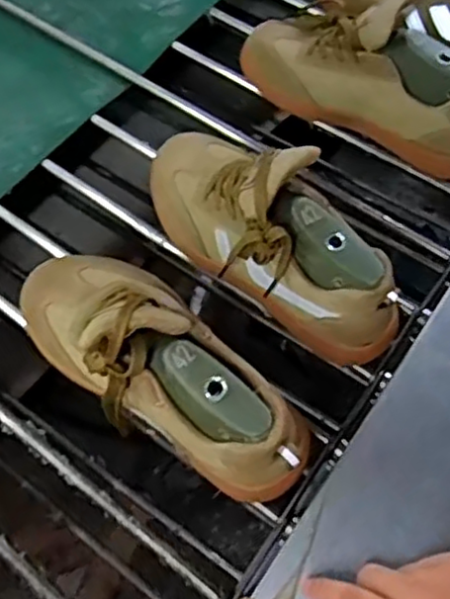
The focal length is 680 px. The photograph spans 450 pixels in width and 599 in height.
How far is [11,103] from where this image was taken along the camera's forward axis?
767 mm

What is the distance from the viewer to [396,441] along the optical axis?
1.732ft

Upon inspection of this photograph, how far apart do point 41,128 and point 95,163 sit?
1.151ft

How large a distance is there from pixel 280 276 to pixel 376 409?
0.131 m

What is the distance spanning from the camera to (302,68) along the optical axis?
2.215 ft

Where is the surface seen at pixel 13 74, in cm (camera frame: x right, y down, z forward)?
(-24.5, -26.3, 79.2)

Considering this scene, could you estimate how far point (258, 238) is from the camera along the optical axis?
0.519 m

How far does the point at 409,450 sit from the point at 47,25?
0.651m

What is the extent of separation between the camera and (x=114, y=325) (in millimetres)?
466

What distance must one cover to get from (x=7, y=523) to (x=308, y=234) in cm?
90.8

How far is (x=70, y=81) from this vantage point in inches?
30.57

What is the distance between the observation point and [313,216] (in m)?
0.523

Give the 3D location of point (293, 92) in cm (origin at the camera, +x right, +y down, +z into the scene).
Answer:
(7.2, -21.9, 69.3)

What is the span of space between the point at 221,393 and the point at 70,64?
0.496m

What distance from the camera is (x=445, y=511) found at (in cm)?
50.4

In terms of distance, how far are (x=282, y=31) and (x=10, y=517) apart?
0.927 m

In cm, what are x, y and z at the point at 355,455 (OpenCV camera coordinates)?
(10.2, 11.9, 52.8)

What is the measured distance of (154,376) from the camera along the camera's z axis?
0.498 m
